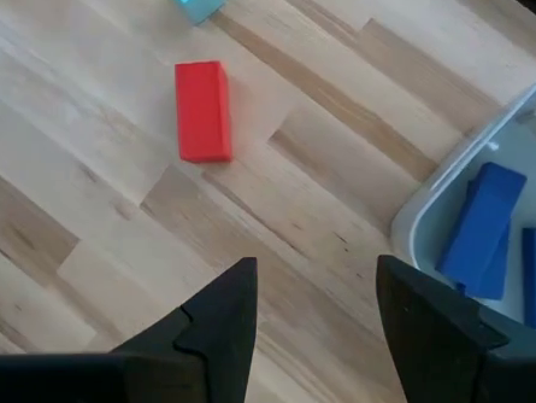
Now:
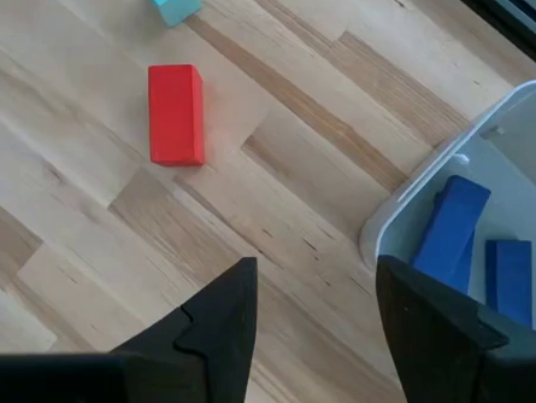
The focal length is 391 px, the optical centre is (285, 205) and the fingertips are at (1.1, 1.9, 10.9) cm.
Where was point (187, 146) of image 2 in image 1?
[215, 143]
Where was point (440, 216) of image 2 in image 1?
[474, 205]
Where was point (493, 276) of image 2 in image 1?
[531, 266]
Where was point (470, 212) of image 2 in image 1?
[505, 200]
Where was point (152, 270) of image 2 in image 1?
[185, 267]
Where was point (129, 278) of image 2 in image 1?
[163, 274]
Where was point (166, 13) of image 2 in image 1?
[191, 11]
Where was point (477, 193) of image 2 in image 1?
[512, 180]
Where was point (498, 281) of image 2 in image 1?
out of view
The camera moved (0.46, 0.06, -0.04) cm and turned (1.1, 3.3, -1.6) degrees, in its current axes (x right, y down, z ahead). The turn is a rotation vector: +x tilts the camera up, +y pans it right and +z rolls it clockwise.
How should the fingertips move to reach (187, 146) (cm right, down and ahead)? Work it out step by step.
Match in image 1: (215, 143)
Lens distortion: small
Corrected for the turn = (215, 143) rotated by (-1.1, -3.3, 1.6) degrees = (193, 148)
Parallax in x = 193 − 187 = 6 px, too small to triangulate
Depth by eye ≈ 24.3 cm
Right of the camera = (x − centre x) × depth ÷ focal length = (187 − 285) × 24.3 ÷ 391 = -6.1 cm
Down from the camera = (y − centre y) × depth ÷ focal length = (146 − 205) × 24.3 ÷ 391 = -3.7 cm
Offset = (right, down, depth) − fingertips = (-6.1, -3.7, 24.3) − (1.1, 1.9, 10.9) = (-7.2, -5.6, 13.4) cm
Is that point where the fingertips would close? no
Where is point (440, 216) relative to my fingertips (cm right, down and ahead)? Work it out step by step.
Match in image 1: (474, 205)
Lens distortion: small
Corrected for the turn = (474, 205) rotated by (-1.1, -3.3, 1.6) degrees = (447, 217)
Parallax in x = 447 − 440 = 7 px, too small to triangulate
Depth by eye ≈ 24.8 cm
Right of the camera = (x − centre x) × depth ÷ focal length = (440 − 285) × 24.8 ÷ 391 = 9.8 cm
Down from the camera = (y − centre y) × depth ÷ focal length = (216 − 205) × 24.8 ÷ 391 = 0.7 cm
Offset = (right, down, depth) − fingertips = (9.8, 0.7, 24.8) − (1.1, 1.9, 10.9) = (8.7, -1.2, 13.9) cm
Is that point where the fingertips would close? no
